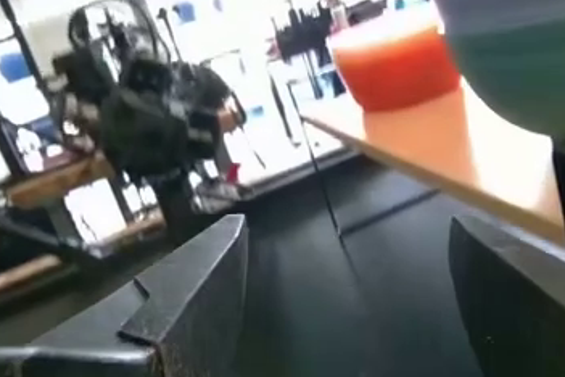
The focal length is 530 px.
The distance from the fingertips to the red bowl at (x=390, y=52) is 316 millimeters.
